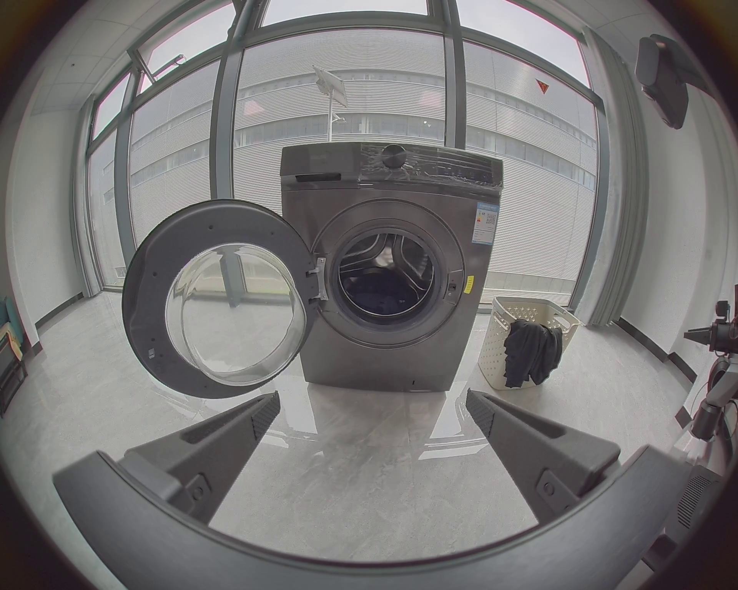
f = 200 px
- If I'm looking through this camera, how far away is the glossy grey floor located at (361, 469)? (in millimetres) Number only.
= 475
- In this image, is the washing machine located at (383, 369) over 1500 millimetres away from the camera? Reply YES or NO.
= NO.
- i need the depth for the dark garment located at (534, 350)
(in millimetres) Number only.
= 565
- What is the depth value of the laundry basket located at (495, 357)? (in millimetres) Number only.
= 739
